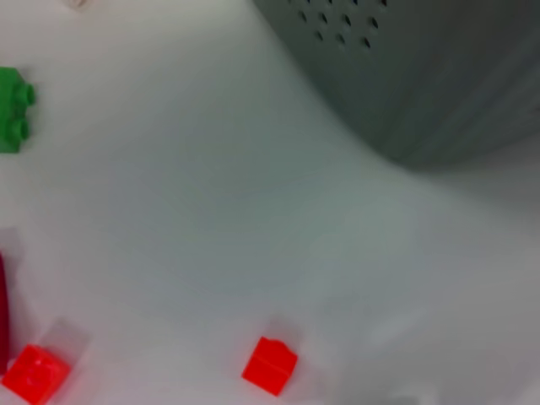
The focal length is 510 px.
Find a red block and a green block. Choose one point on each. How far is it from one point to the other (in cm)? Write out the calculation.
Red block: at (271, 366), depth ≈ 18.6 cm
Green block: at (18, 96), depth ≈ 21.2 cm
Difference in the image plane ≈ 14.7 cm
Depth difference = 21.2 - 18.6 = 2.6 cm
Straight-line distance = √(difference in the image plane² + depth difference²) = √(14.7² + 2.6²) = 14.9 cm
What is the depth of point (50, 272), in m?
0.200
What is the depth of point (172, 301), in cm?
19.9
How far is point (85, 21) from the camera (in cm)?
23.5
